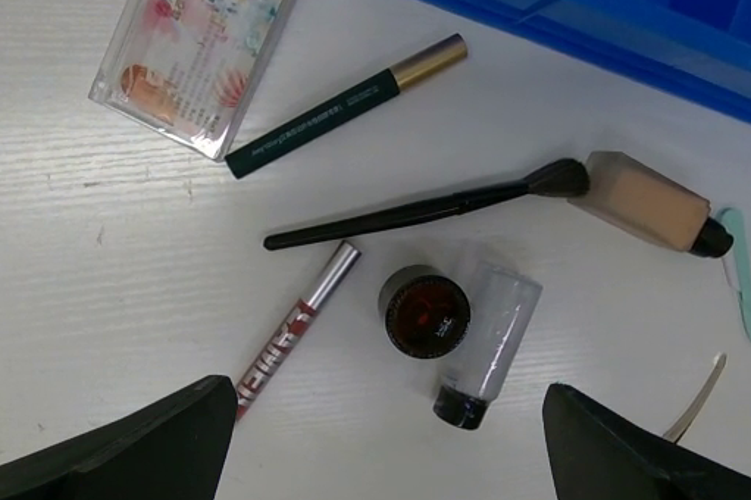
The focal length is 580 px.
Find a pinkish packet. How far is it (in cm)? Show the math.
Position in the image: (197, 31)
Opposite edges: (126, 6), (263, 66)
Size in pixels = √((263 - 126)² + (66 - 6)²) = 150 px
Real size ≈ 6.5 cm
Distance from the camera = focal length · real size / size in pixels = 580 · 6.5 / 150 = 25.1 cm
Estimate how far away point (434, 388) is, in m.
0.349
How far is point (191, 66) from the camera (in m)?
0.263
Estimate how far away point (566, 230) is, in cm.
33.5
